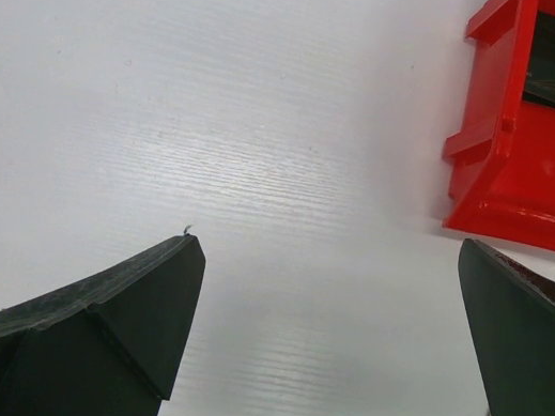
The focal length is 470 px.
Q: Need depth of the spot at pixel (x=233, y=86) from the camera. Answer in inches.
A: 11.8 in
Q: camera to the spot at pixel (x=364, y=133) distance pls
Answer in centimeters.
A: 30.4 cm
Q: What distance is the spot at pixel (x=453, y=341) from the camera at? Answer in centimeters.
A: 30.0 cm
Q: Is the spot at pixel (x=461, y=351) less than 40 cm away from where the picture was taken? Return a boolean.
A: true
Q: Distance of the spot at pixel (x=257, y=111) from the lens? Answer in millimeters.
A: 301 mm
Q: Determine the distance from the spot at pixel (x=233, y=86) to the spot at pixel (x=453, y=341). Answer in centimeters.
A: 22.2 cm
